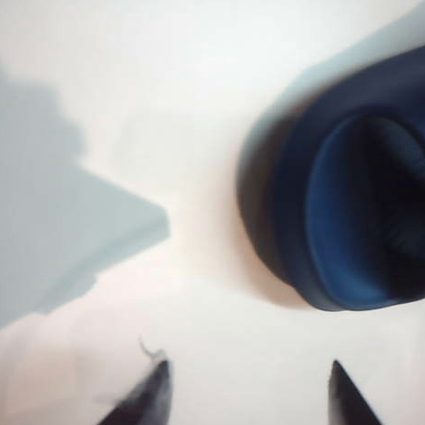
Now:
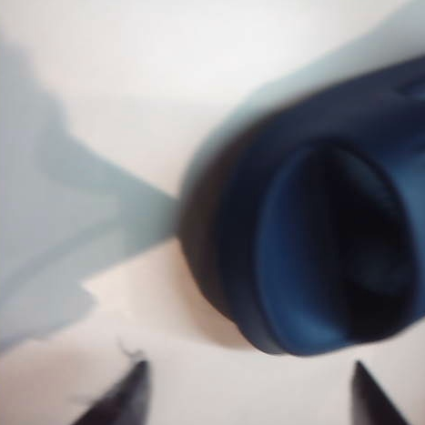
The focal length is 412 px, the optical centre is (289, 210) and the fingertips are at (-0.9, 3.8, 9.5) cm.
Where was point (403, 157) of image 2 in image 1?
out of view
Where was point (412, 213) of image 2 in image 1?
out of view
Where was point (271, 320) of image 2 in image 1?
[321, 275]
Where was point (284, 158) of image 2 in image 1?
[331, 128]
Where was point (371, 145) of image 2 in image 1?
[410, 112]
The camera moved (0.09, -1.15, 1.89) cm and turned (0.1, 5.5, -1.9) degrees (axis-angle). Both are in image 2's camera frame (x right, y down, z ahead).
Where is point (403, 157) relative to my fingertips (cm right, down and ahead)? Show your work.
Match in image 1: out of view, so can't triangulate
Depth by eye ≈ 13.2 cm
Right of the camera = (x - centre x) × depth / focal length = (403 - 289) × 13.2 / 412 = 3.7 cm
Down from the camera = (y - centre y) × depth / focal length = (157 - 210) × 13.2 / 412 = -1.7 cm
Offset = (right, down, depth) - fingertips = (3.7, -1.7, 13.2) - (-0.9, 3.8, 9.5) = (4.6, -5.5, 3.7) cm
Is that point where the fingertips would close? no
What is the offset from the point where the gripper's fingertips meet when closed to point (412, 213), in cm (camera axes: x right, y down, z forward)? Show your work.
Match in image 1: out of view, so can't triangulate
Depth by eye ≈ 13.3 cm
Right of the camera = (x - centre x) × depth / focal length = (412 - 289) × 13.3 / 412 = 4.0 cm
Down from the camera = (y - centre y) × depth / focal length = (213 - 210) × 13.3 / 412 = 0.1 cm
Offset = (right, down, depth) - fingertips = (4.0, 0.1, 13.3) - (-0.9, 3.8, 9.5) = (4.9, -3.7, 3.8) cm
Is that point where the fingertips would close? no
